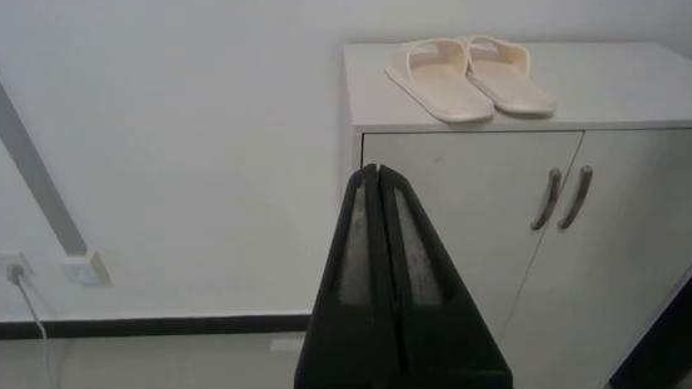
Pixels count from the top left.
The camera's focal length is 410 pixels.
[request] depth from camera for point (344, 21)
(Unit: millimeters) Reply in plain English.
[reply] Approximately 613 millimetres.
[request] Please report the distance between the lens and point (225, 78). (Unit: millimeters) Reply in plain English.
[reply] Roughly 644 millimetres.
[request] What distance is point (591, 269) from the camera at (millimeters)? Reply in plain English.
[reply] Roughly 572 millimetres.
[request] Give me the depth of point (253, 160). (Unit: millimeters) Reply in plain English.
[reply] Maybe 730 millimetres.
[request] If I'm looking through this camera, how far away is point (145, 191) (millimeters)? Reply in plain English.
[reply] About 751 millimetres from the camera.
